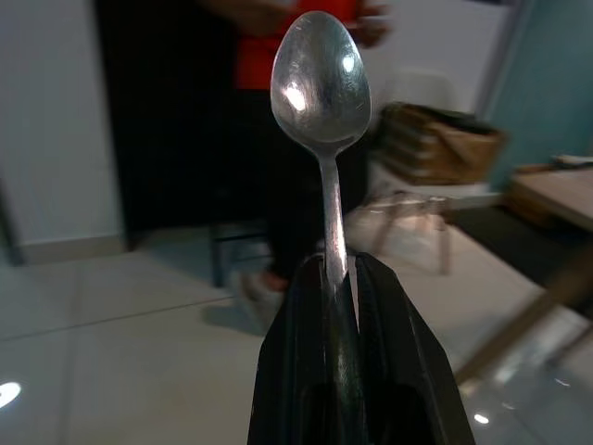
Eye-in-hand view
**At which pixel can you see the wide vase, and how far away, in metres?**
Not in frame

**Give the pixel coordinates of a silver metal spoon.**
column 321, row 79

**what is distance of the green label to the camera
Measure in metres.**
No green label visible

